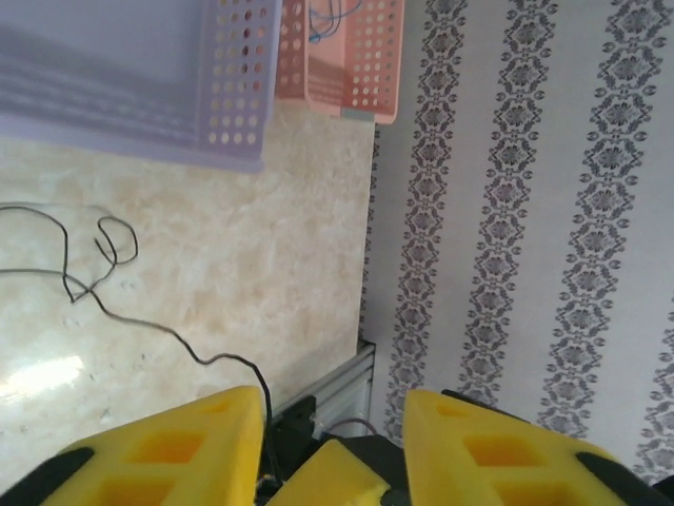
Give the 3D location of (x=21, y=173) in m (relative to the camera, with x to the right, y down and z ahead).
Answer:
(-0.206, -0.055, 0.273)

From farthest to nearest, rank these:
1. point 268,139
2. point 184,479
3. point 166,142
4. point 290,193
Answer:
point 290,193
point 268,139
point 166,142
point 184,479

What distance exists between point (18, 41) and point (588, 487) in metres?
0.351

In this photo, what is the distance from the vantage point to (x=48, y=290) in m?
0.299

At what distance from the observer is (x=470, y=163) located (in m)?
0.686

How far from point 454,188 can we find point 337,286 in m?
0.262

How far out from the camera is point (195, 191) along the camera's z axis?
15.61 inches

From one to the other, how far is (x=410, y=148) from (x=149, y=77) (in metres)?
0.498

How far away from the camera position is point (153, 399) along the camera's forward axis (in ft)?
1.286

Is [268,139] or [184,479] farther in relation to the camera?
[268,139]

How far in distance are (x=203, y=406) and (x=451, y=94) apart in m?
0.714

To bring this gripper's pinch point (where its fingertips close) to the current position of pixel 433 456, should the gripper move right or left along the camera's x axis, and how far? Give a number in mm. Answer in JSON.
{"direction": "right", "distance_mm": 17}

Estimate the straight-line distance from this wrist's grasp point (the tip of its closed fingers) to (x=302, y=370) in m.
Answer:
0.537

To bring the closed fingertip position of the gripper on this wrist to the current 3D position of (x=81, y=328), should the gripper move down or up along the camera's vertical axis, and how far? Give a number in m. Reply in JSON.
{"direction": "down", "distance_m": 0.022}

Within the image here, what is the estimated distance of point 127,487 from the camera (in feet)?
0.198

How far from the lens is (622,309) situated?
0.597m

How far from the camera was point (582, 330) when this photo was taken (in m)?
0.628

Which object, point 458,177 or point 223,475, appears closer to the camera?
point 223,475

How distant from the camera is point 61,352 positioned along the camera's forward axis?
313 millimetres

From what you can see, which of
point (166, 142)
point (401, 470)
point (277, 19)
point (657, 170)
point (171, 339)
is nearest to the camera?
point (401, 470)

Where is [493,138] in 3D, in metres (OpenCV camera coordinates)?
(0.262, -0.189, 0.662)

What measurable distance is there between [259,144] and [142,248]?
5.32 inches

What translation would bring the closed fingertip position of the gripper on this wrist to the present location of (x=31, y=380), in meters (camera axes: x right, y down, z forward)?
(-0.219, 0.056, 0.204)

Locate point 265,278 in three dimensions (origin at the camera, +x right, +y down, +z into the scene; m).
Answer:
(-0.078, 0.027, 0.506)

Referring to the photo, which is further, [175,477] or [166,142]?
[166,142]

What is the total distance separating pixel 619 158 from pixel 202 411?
68.0 centimetres

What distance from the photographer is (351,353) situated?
0.741 m
